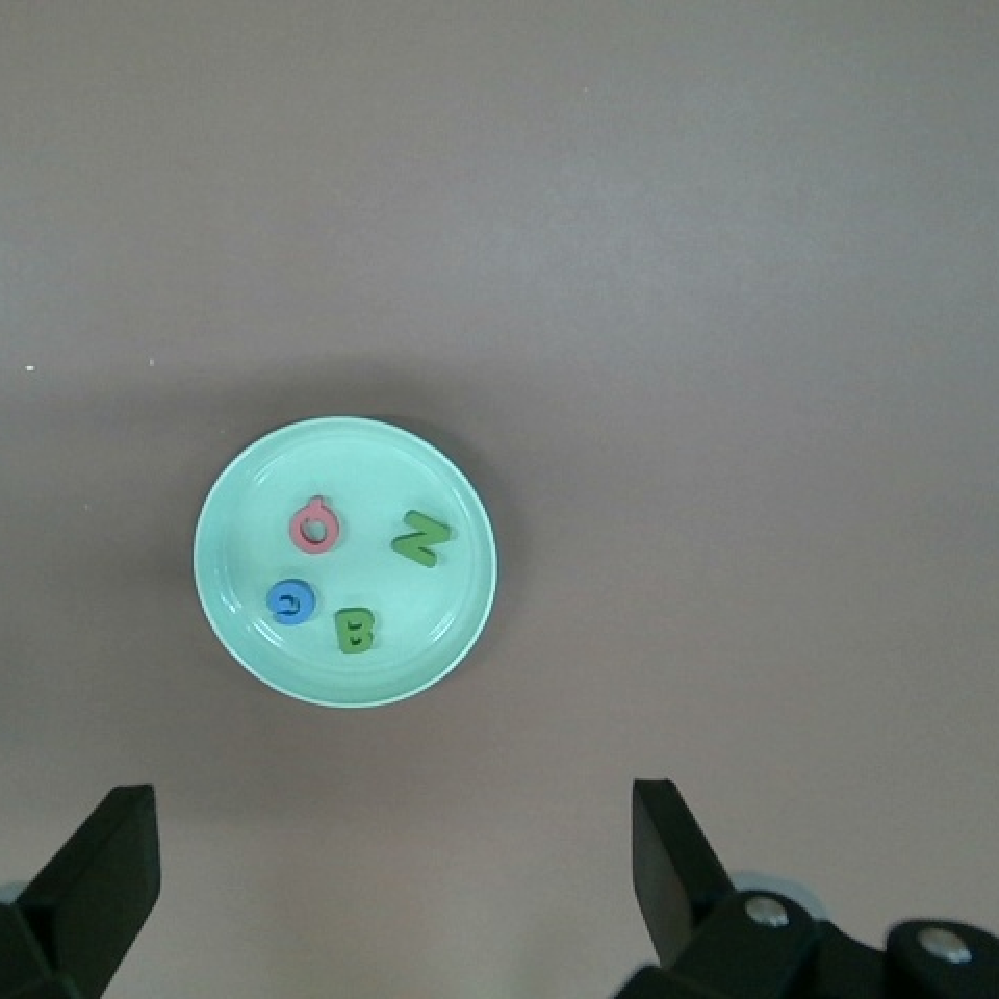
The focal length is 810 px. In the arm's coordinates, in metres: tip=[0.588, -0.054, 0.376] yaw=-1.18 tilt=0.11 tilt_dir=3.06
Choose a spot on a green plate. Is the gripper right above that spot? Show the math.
Green plate: pixel (344, 510)
Spot straight below the gripper: (454, 476)
Gap right in the picture ~ -0.074 m
Gap up in the picture ~ -0.027 m
Picture right, in the arm's axes = (cos(yaw), sin(yaw)) = (cos(-1.18), sin(-1.18)) = (0.381, -0.925)
Picture up, in the arm's axes = (-sin(yaw), cos(yaw)) = (0.925, 0.381)
Move = gap right * picture right + gap up * picture up = -0.074 * (0.381, -0.925) + (-0.027) * (0.925, 0.381) = (-0.053, 0.058) m
Goal = tip + move = (0.588, -0.054) + (-0.053, 0.058) = (0.535, 0.004) m
Distance to move = sqrt((-0.053)**2 + 0.058**2) = 0.079 m
Lined up (within 0.02 m)? 0.079 >= 0.02, so no
